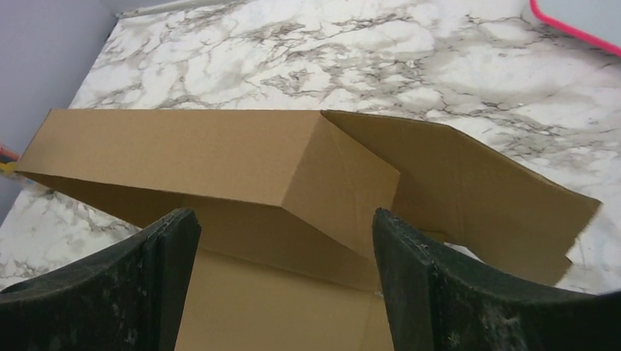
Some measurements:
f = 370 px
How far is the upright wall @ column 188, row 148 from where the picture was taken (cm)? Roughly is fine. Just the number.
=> 21
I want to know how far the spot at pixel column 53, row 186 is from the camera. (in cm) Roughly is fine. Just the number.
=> 28
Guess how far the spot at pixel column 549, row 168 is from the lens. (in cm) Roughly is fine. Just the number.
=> 32
